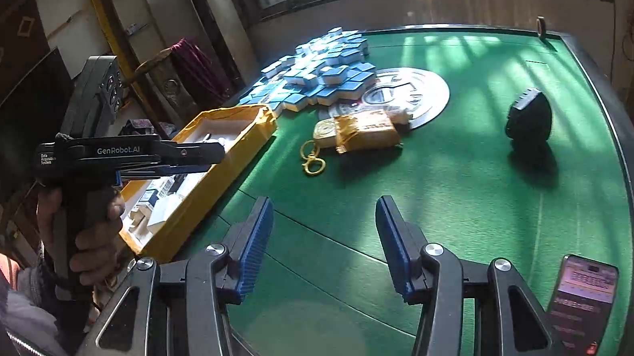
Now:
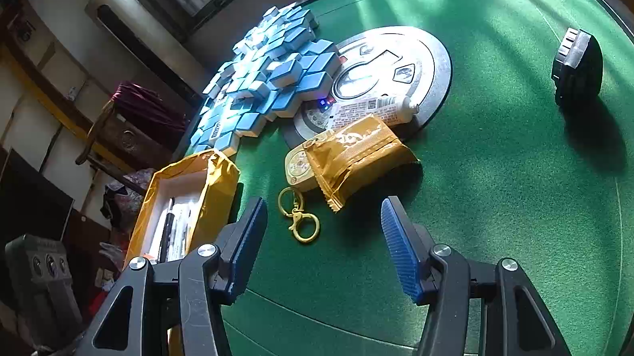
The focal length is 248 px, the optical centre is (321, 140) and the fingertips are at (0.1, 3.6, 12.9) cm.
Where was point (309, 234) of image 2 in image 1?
[316, 170]
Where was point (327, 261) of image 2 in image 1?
[322, 187]
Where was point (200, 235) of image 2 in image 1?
[230, 159]
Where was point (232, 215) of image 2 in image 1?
[260, 152]
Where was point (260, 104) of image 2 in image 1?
[308, 90]
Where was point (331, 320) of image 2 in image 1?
[309, 224]
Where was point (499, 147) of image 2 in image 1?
[458, 151]
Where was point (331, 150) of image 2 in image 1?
[350, 120]
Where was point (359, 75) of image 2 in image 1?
[384, 93]
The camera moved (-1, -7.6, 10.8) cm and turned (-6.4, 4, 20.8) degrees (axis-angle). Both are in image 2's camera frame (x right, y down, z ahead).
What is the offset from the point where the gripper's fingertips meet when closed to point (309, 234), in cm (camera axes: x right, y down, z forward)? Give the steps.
In image 1: (316, 170)
Lens distortion: small
Corrected for the turn = (316, 170) rotated by (6.4, -4, -20.8) degrees = (305, 146)
Shift in y = 146 - 234 = -88 px
Pixels from centre = 146 - 140 = 6 px
Depth = (focal length × move down - pixels from centre × move ahead) / shift = (248 × (-7.6) - 6 × 10.8) / (-88) = (-1884.8 - 64.8) / (-88) = -1949.6 / (-88) = 22.2 cm
Right of the camera ≈ -1.1 cm
Down from the camera ≈ 8.9 cm
From the fingertips = (right, down, depth) - fingertips = (-1.1, 8.9, 22.2) - (0.1, 3.6, 12.9) = (-1.2, 5.3, 9.3) cm
Between the fingers? no
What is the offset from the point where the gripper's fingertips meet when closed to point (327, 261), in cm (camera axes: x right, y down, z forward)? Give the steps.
In image 1: (322, 187)
Lens distortion: too large to triangulate
Depth ≈ 18.8 cm
Right of the camera ≈ 0.5 cm
Down from the camera ≈ 10.0 cm
From the fingertips = (right, down, depth) - fingertips = (0.5, 10.0, 18.8) - (0.1, 3.6, 12.9) = (0.4, 6.4, 5.9) cm
Between the fingers? no
